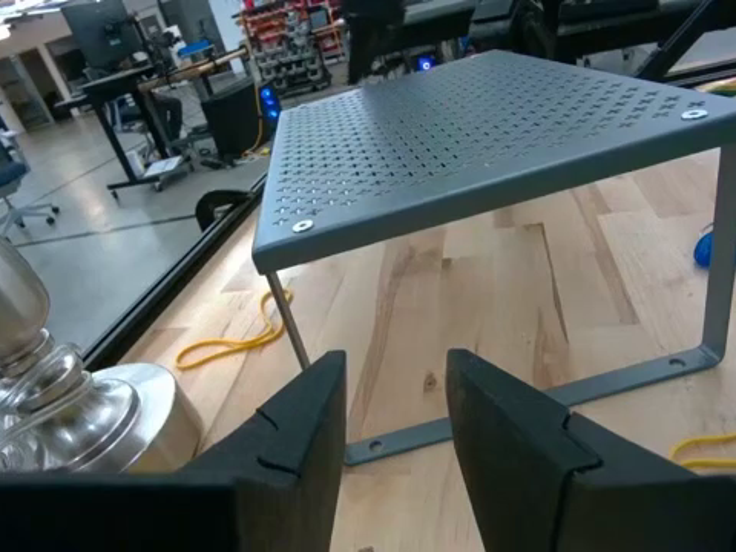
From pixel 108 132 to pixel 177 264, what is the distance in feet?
14.06

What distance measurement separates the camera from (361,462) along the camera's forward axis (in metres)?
0.27

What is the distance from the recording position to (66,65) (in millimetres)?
4548

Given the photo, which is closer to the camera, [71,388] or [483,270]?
[71,388]

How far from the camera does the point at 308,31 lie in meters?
5.00

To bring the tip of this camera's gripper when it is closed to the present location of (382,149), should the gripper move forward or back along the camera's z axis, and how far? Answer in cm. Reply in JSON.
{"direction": "forward", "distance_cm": 16.0}

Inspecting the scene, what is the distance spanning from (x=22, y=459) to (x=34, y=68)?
18.142ft

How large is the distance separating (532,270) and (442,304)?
76mm

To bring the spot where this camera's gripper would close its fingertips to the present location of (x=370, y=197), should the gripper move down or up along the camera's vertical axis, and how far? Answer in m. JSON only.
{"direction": "up", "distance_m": 0.054}

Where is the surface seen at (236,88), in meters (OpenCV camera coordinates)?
(-1.166, -1.666, 4.373)

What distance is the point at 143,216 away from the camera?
12.432 ft

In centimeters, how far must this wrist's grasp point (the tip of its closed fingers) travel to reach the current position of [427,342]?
23.8

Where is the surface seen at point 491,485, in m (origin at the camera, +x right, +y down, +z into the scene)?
(0.020, 0.035, 0.082)

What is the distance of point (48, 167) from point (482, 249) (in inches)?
224.31

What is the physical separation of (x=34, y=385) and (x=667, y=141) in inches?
12.66

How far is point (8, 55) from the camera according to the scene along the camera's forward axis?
4385mm

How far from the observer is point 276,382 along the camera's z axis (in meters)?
0.35

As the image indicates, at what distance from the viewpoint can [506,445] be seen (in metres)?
0.07

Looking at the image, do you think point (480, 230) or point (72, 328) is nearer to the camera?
point (480, 230)

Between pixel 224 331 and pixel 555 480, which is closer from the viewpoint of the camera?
pixel 555 480

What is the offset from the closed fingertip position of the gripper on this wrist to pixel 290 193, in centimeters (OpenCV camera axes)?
(-4.5, -6.0, 13.3)

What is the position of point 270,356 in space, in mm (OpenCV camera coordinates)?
(-74, 61, 374)

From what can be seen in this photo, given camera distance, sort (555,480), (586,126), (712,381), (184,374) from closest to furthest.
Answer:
(555,480)
(586,126)
(712,381)
(184,374)

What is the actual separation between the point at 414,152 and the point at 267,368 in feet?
0.65

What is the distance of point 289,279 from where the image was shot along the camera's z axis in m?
0.47

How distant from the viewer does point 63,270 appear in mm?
3251

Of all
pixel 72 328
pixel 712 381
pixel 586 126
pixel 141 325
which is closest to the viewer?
pixel 586 126
